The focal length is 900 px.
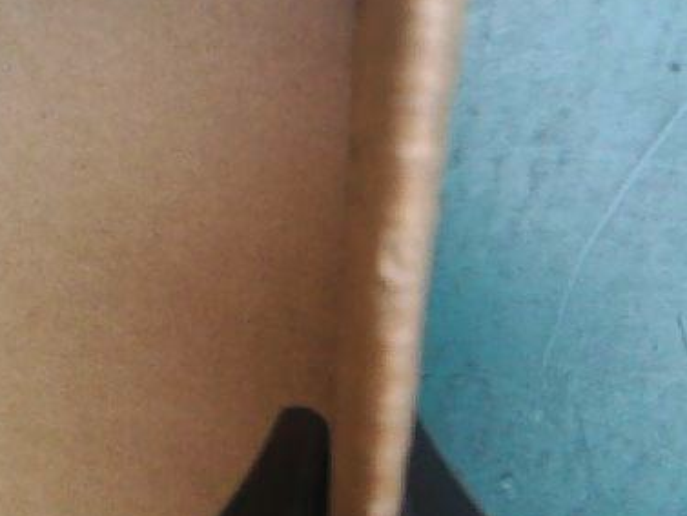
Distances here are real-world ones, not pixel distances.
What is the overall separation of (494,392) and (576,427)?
0.018 m

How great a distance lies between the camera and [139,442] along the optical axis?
0.571 feet

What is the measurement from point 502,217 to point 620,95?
0.034 meters

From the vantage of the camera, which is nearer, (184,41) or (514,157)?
(184,41)

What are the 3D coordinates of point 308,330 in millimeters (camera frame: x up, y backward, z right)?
(-13, -166, -6)

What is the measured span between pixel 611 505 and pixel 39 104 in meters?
0.139

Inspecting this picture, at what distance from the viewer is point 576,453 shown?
7.51 inches

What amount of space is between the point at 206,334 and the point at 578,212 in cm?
8.0

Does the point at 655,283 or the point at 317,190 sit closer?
the point at 317,190

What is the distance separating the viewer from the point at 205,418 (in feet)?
0.565

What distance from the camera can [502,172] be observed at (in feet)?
0.612

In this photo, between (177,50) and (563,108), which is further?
(563,108)

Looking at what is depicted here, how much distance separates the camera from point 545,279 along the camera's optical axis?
0.188 metres

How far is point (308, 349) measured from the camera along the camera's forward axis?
0.167 m

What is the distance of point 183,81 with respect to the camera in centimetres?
15.8

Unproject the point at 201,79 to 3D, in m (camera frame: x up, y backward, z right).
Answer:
(0.032, -0.158, -0.025)

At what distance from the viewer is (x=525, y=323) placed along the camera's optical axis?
189mm

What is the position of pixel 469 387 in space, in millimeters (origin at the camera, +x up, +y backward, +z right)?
(-27, -190, 26)

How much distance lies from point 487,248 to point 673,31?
0.057 meters

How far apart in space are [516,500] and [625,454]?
0.081 feet

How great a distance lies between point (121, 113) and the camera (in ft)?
0.526
